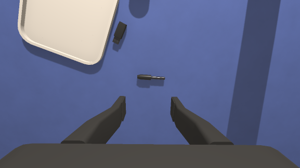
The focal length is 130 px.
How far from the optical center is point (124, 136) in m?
0.326

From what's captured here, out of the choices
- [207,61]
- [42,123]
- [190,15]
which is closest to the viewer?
[190,15]

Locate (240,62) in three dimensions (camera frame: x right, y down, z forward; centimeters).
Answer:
(19.3, -4.6, 27.1)

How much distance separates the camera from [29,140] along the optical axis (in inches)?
12.80

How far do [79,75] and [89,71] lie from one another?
0.92 inches

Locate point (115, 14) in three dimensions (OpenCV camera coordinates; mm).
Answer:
(-66, -133, 238)

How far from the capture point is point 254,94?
0.295m

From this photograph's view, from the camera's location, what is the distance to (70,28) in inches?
9.52

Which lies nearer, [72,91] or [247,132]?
[72,91]

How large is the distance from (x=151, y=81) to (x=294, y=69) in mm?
314

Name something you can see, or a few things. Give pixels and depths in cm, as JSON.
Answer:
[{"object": "tray", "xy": [68, 20], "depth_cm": 23.7}, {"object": "plug", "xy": [149, 77], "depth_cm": 26.7}]

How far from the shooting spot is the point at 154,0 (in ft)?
0.762

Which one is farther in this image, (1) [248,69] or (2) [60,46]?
(1) [248,69]

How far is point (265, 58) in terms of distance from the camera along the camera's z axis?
0.269m

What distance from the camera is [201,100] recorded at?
0.977ft

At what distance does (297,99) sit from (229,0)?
28.5cm

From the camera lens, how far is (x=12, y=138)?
32.2 cm

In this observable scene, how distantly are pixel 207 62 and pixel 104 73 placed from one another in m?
0.223
